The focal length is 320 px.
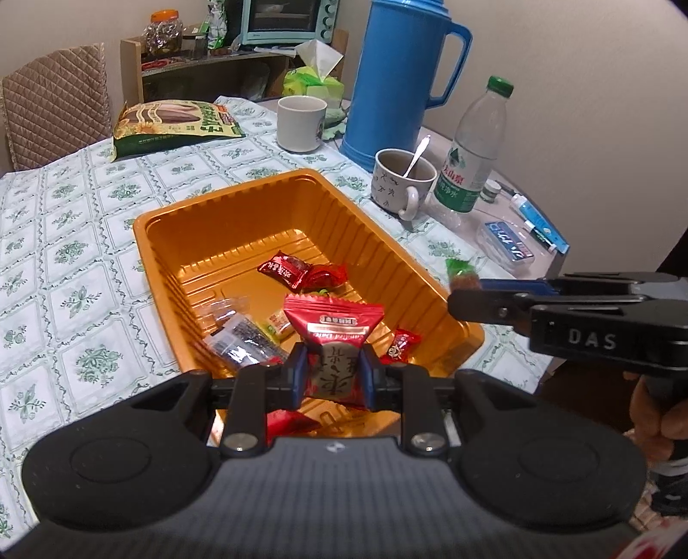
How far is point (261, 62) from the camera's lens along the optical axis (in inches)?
43.46

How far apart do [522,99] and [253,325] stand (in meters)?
0.965

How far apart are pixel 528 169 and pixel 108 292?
1.055 metres

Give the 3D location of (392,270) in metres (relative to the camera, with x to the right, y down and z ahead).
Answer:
(0.053, -0.001, 0.292)

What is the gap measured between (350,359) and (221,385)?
0.063m

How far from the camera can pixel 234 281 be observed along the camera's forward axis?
31.4 cm

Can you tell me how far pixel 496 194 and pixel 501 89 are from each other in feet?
0.810

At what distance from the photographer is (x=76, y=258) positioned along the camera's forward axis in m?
0.293

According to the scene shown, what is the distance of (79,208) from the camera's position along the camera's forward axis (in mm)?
352

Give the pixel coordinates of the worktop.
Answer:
(56, 267)

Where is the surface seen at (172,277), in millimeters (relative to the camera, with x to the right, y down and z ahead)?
(-154, 5, 277)

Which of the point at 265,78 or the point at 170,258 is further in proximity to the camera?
the point at 265,78

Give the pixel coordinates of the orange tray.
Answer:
(413, 258)

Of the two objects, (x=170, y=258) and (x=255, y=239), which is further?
(x=255, y=239)

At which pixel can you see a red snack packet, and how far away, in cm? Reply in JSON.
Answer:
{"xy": [333, 331], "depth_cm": 14.2}

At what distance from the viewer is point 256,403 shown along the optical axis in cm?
7.7

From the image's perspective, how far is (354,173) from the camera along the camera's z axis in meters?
0.489

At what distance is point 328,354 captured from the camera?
0.453ft

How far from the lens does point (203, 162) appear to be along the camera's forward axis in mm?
463

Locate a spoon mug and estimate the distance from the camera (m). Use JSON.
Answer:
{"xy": [402, 181], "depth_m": 0.382}

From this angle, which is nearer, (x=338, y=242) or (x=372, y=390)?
(x=372, y=390)
